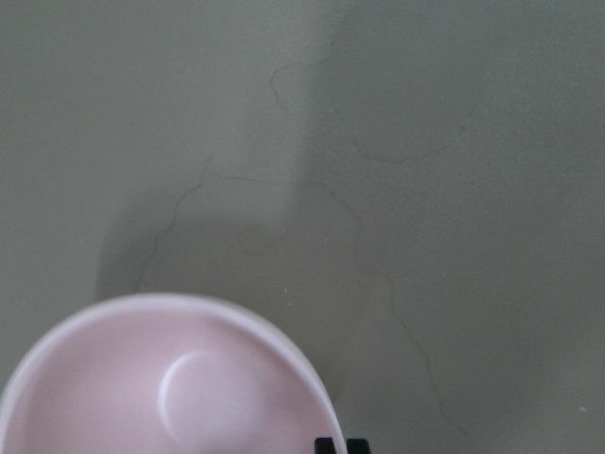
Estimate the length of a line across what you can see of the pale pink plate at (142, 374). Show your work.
Physical size ≈ 11.4 cm
Edge pixels: (14, 374), (316, 374)
Apparent size = 316 − 14 = 302 px
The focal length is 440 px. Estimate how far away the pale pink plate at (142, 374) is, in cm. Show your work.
Distance from the camera = focal length × physical size ÷ apparent size = 440 × 11.4 ÷ 302 = 16.6 cm
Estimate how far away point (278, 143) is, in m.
0.18
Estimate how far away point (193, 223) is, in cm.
18.9
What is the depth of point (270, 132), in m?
0.18
